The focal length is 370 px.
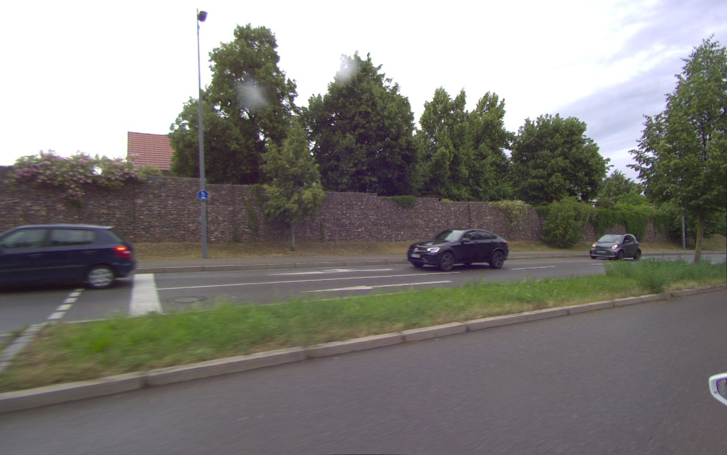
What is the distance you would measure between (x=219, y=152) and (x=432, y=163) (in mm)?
15720

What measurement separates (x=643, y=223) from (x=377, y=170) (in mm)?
30886

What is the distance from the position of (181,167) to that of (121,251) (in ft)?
47.7

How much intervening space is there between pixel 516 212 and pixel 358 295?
25197mm

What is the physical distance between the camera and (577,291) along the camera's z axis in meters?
8.45

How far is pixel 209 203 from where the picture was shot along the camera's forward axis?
18230 mm

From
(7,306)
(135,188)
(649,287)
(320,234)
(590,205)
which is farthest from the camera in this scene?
(590,205)

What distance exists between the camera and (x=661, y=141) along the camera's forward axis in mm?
13438

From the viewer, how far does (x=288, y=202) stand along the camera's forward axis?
17339 mm

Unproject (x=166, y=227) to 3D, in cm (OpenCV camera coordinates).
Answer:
(-924, -12, 1721)

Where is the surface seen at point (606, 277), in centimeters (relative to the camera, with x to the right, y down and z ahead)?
(685, 129, 1062)

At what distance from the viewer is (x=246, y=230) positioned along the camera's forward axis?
62.4ft

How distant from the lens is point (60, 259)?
8.37 m

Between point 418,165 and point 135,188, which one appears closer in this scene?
point 135,188

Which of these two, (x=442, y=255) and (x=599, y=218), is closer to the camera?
(x=442, y=255)

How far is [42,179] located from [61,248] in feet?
29.6

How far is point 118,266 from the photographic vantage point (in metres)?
9.00

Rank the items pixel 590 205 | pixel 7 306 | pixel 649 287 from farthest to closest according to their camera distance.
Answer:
pixel 590 205 > pixel 649 287 > pixel 7 306

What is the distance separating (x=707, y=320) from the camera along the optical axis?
21.1ft

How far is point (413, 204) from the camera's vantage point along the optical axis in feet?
81.9

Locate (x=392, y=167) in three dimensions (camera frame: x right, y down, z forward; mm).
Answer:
(1790, -4184, 26052)

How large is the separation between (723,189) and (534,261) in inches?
287

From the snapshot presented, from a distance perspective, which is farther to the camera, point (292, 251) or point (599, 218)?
point (599, 218)
